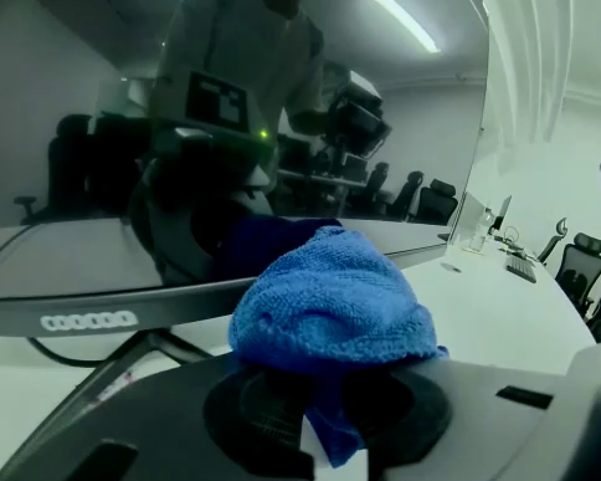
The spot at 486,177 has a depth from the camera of 127.7 cm.
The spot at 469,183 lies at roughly 140.4 cm from the camera.
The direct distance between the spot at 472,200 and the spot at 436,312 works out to 76.2 cm.
